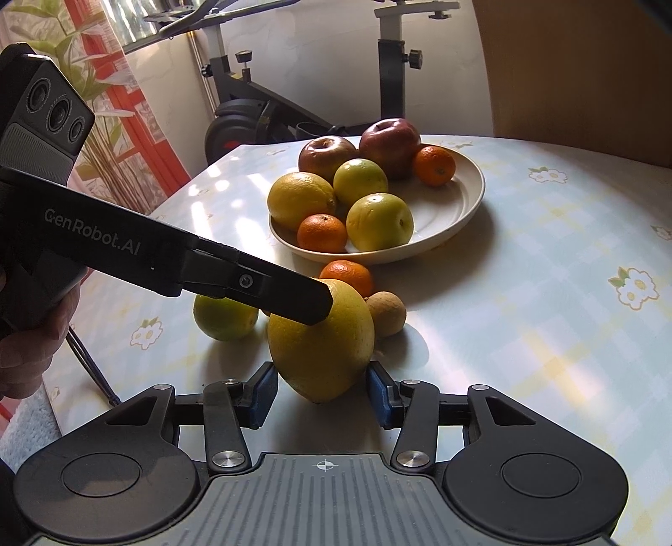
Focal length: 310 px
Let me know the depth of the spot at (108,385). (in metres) Approximately 0.231 m.
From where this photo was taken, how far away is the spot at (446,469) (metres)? Approximately 0.052 m.
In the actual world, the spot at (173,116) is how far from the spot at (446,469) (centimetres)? Approximately 144.1 cm.
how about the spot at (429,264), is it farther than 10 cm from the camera Yes.
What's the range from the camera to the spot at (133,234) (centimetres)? Approximately 7.6 cm.
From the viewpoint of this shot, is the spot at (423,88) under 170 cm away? Yes.
